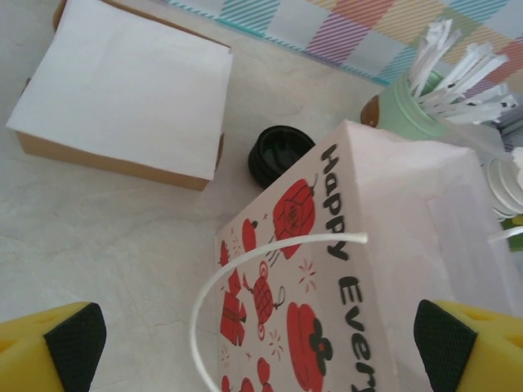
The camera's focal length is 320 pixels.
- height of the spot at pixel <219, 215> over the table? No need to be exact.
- 0.00 m
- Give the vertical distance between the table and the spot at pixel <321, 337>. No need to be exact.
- 0.21 m
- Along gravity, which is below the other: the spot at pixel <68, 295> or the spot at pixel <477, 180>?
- The spot at pixel <68, 295>
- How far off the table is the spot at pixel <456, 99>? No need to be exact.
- 0.15 m
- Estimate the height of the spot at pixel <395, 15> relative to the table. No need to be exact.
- 0.12 m
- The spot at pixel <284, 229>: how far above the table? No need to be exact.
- 0.18 m
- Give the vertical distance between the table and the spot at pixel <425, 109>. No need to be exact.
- 0.16 m
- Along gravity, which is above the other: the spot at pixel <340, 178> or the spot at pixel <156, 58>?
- The spot at pixel <340, 178>
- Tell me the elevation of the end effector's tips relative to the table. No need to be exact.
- 0.29 m
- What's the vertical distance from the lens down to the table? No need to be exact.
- 0.38 m
